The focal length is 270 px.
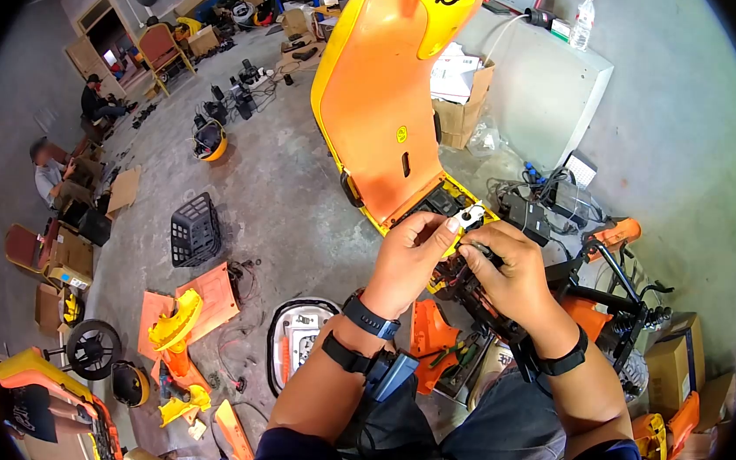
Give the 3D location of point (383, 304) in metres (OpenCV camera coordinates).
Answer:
(0.017, 0.081, 0.285)

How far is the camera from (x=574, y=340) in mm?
230

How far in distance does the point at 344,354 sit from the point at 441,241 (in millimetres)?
165

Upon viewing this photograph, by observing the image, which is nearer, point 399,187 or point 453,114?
point 399,187

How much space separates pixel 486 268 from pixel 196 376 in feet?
3.537

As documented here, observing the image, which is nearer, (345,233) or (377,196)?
(377,196)

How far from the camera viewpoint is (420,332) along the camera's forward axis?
2.622 feet

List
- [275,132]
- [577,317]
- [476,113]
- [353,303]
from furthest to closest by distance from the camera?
[275,132] → [476,113] → [577,317] → [353,303]

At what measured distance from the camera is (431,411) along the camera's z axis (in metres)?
0.693

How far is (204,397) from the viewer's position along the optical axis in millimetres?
696

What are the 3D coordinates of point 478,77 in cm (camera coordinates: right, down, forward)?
(40.3, -55.4, 80.0)

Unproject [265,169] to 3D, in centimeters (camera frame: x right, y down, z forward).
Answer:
(-48.6, -28.9, 119.2)

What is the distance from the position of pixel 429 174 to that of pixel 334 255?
438mm

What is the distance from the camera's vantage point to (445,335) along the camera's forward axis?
771mm

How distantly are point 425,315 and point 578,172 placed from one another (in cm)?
86.1

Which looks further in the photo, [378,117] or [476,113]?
[476,113]

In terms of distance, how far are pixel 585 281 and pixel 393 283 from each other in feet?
3.056

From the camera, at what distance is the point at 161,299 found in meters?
0.951

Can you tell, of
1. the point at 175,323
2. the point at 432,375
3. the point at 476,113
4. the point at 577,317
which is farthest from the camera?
the point at 476,113

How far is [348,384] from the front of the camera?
275 millimetres

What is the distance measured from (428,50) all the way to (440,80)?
699 mm

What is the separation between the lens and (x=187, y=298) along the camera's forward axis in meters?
0.829

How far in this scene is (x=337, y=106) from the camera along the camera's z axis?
0.425 m
